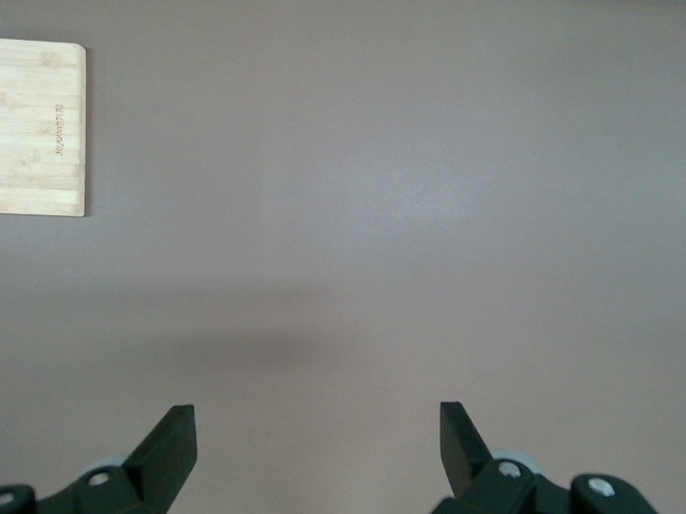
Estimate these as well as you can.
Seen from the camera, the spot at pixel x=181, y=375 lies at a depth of 61.7 centimeters.
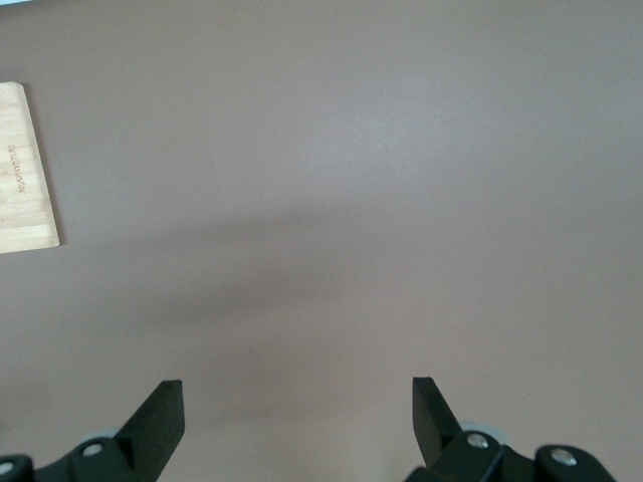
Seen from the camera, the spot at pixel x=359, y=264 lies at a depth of 60.3 centimeters.
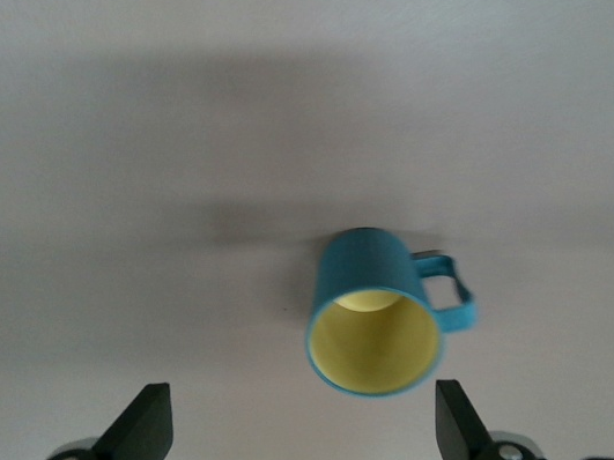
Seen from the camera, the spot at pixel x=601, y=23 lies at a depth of 27.2 centimeters.
